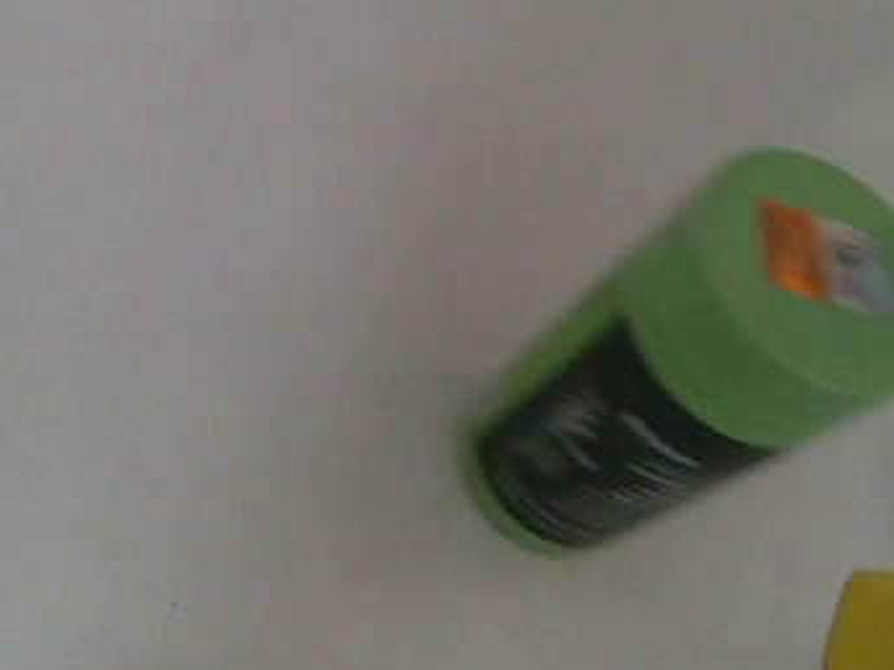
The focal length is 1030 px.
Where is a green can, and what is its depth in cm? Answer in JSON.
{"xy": [775, 307], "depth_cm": 16.6}
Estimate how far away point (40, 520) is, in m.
0.22
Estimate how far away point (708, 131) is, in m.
0.34
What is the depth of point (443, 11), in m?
0.34
